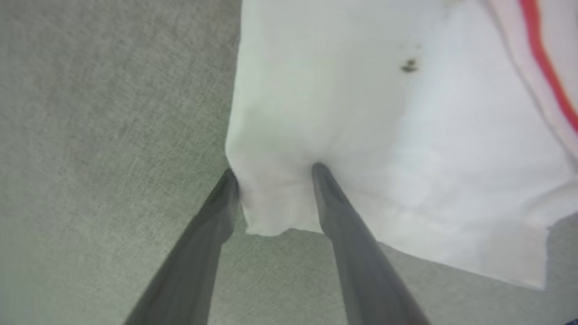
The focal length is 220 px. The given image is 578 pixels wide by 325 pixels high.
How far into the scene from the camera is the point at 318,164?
94 mm

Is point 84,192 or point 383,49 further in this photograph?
point 84,192

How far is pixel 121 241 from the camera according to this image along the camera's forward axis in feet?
0.41

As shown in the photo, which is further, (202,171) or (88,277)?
(88,277)

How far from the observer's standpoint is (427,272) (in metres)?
0.11

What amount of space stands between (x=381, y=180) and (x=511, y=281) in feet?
0.31

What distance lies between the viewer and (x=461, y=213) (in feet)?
0.31

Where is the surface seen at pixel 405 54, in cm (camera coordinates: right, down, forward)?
(4.0, -3.5, 7.4)

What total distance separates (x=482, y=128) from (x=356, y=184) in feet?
0.17

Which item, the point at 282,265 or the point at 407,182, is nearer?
the point at 407,182

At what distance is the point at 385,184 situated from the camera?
0.311 ft

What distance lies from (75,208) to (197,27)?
0.411 feet

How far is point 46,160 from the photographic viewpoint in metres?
0.11

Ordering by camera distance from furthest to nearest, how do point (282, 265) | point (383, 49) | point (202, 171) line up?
point (282, 265) > point (202, 171) > point (383, 49)

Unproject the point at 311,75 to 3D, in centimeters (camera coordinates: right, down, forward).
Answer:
(0.9, -2.9, 7.9)

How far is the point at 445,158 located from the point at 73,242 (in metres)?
0.21

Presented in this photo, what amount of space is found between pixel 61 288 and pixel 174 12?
0.24m

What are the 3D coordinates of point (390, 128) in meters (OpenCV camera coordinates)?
(0.040, -0.011, 0.084)

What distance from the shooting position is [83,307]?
181 millimetres

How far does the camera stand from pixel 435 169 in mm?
88

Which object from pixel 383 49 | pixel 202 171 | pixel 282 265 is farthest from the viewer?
pixel 282 265

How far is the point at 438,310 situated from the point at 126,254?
0.19 metres

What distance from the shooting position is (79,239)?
0.13m
